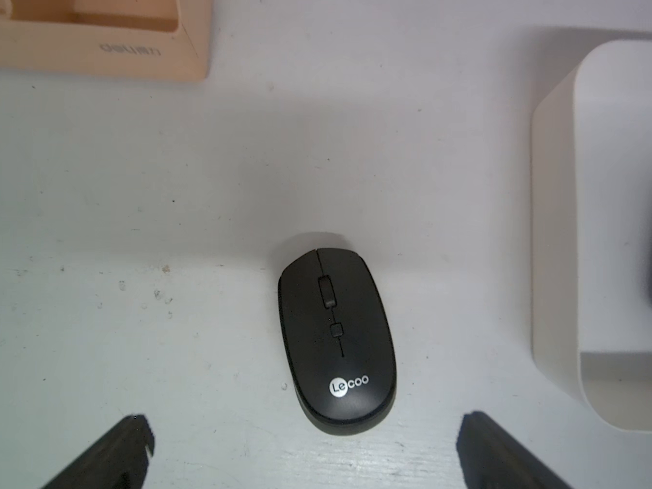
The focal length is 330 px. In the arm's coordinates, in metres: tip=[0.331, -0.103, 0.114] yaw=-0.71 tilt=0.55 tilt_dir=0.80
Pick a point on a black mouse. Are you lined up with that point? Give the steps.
Black mouse: pixel (333, 317)
Spot straight below the gripper: (302, 358)
Gap right in the picture ≈ 0.017 m
Gap up in the picture ≈ 0.020 m
Picture right, in the arm's axes = (cos(yaw), sin(yaw)) = (cos(-0.71), sin(-0.71)) = (0.758, -0.652)
Picture up, in the arm's axes = (-sin(yaw), cos(yaw)) = (0.652, 0.758)
Move = gap right × picture right + gap up × picture up = 0.017 × (0.758, -0.652) + 0.020 × (0.652, 0.758) = (0.026, 0.004) m
Target = tip + move = (0.331, -0.103) + (0.026, 0.004) = (0.357, -0.099) m
Distance to move = √(0.026² + 0.004²) = 0.026 m
Lined up (within 0.02 m)? 0.026 ≥ 0.02, so no
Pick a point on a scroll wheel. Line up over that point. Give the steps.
Scroll wheel: pixel (326, 289)
Spot straight below the gripper: (302, 358)
Gap right in the picture ≈ 0.014 m
Gap up in the picture ≈ 0.034 m
Picture right, in the arm's axes = (cos(yaw), sin(yaw)) = (cos(-0.71), sin(-0.71)) = (0.758, -0.652)
Picture up, in the arm's axes = (-sin(yaw), cos(yaw)) = (0.652, 0.758)
Move = gap right × picture right + gap up × picture up = 0.014 × (0.758, -0.652) + 0.034 × (0.652, 0.758) = (0.033, 0.017) m
Target = tip + move = (0.331, -0.103) + (0.033, 0.017) = (0.364, -0.086) m
Distance to move = √(0.033² + 0.017²) = 0.037 m
Already lined up (within 0.02 m)? 0.037 ≥ 0.02, so no
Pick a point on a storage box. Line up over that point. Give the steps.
Storage box: pixel (116, 16)
Spot straight below the gripper: (302, 358)
Gap right in the picture ≈ -0.112 m
Gap up in the picture ≈ 0.190 m
Picture right, in the arm's axes = (cos(yaw), sin(yaw)) = (cos(-0.71), sin(-0.71)) = (0.758, -0.652)
Picture up, in the arm's axes = (-sin(yaw), cos(yaw)) = (0.652, 0.758)
Move = gap right × picture right + gap up × picture up = -0.112 × (0.758, -0.652) + 0.190 × (0.652, 0.758) = (0.039, 0.217) m
Target = tip + move = (0.331, -0.103) + (0.039, 0.217) = (0.370, 0.114) m
Distance to move = √(0.039² + 0.217²) = 0.220 m
Already lined up (within 0.02 m)? 0.220 ≥ 0.02, so no
